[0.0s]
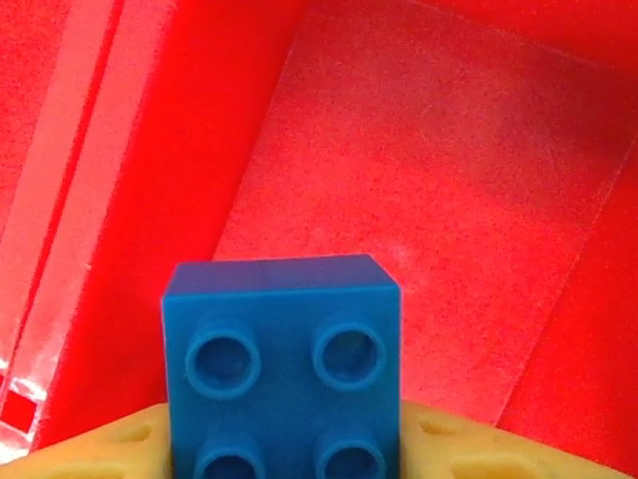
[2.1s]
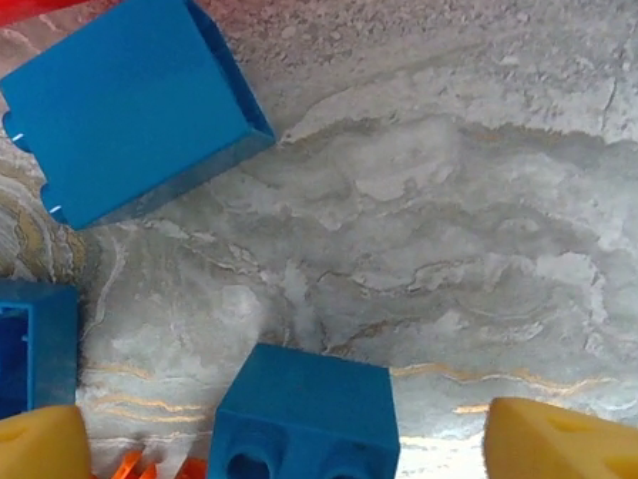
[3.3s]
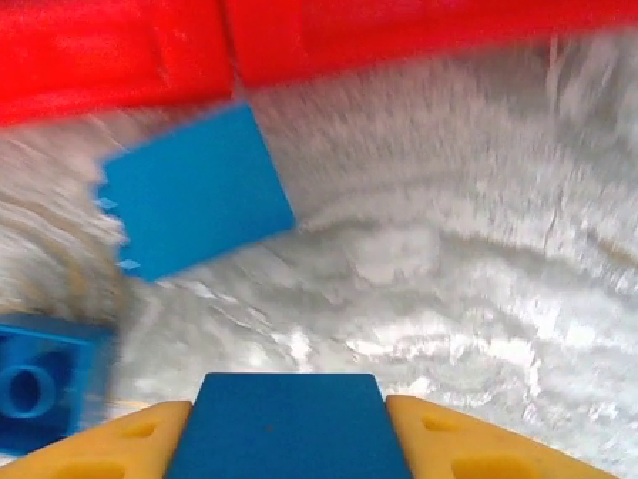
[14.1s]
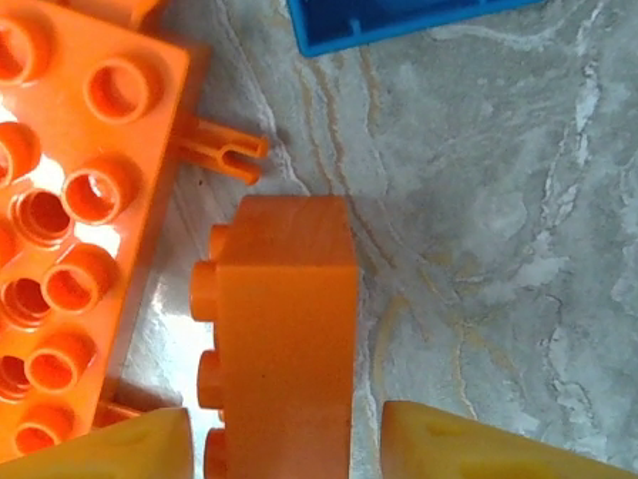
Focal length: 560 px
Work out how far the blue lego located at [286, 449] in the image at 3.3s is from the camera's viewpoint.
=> 6.6 cm
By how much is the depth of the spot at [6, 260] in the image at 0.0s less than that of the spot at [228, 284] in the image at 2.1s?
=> 3.2 cm
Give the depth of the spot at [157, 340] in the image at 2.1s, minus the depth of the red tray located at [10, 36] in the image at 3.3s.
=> 2.1 cm
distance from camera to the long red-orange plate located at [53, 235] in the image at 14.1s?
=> 8.8 cm
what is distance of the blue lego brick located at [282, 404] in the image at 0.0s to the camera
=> 7.6 cm
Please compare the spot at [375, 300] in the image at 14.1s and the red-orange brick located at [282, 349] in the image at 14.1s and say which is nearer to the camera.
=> The red-orange brick located at [282, 349] in the image at 14.1s
